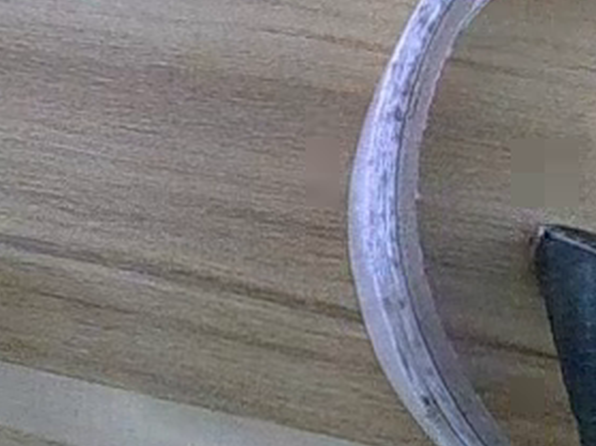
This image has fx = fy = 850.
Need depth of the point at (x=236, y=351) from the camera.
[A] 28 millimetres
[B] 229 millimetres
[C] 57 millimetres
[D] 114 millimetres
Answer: [D] 114 millimetres
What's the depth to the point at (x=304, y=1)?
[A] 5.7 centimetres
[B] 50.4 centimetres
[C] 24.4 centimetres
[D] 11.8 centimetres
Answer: [D] 11.8 centimetres
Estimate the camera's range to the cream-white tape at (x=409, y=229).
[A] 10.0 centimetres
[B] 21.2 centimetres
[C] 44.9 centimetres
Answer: [A] 10.0 centimetres
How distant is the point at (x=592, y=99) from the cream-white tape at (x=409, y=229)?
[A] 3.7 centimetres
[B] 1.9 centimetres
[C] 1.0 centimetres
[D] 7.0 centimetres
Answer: [A] 3.7 centimetres
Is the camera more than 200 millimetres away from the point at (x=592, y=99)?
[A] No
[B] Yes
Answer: [A] No
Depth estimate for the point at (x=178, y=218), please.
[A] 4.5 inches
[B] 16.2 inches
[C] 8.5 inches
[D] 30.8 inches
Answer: [A] 4.5 inches
